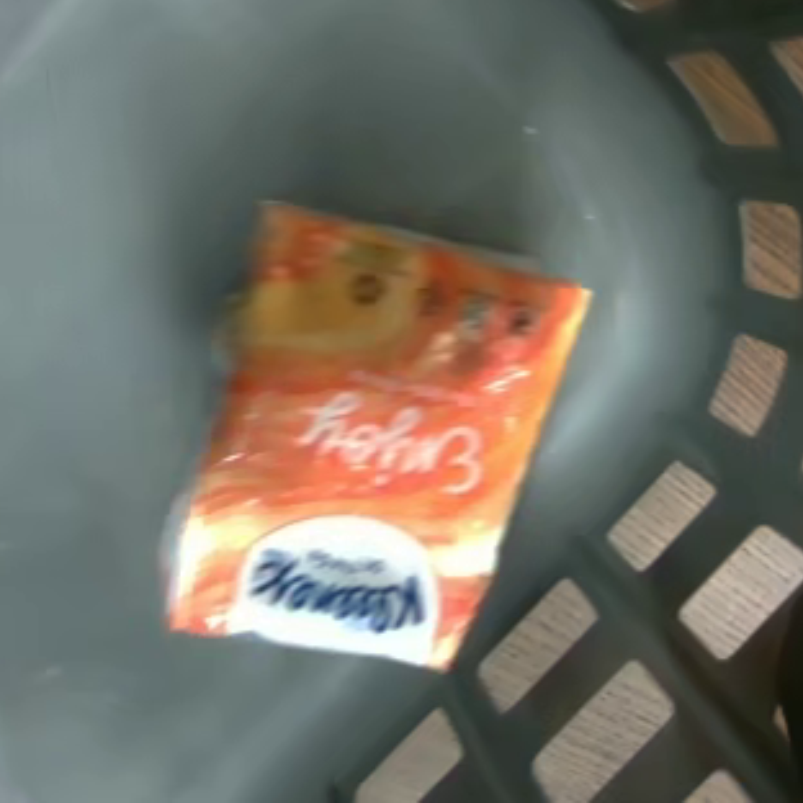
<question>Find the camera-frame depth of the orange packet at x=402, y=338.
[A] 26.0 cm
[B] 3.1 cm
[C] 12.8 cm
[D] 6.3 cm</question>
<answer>[C] 12.8 cm</answer>
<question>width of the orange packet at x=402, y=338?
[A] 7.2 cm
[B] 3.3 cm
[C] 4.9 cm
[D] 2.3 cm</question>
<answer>[C] 4.9 cm</answer>
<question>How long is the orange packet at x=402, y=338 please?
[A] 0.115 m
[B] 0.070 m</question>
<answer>[B] 0.070 m</answer>
